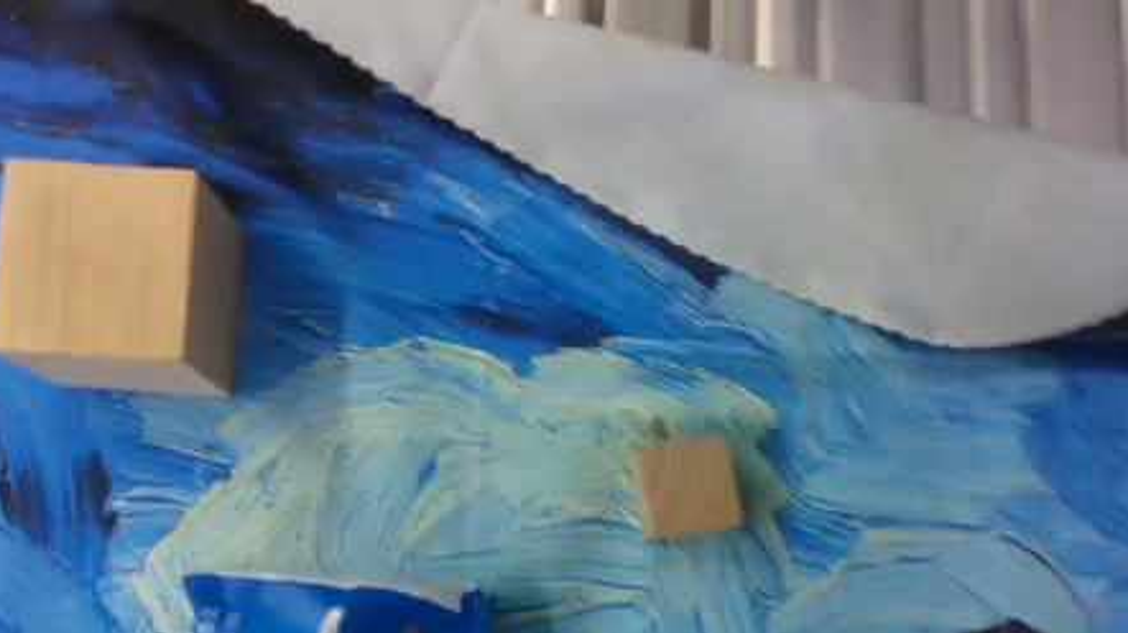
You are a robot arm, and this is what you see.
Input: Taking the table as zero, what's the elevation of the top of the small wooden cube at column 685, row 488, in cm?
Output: 2.8 centimetres
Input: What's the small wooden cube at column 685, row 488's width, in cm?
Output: 3.2 centimetres
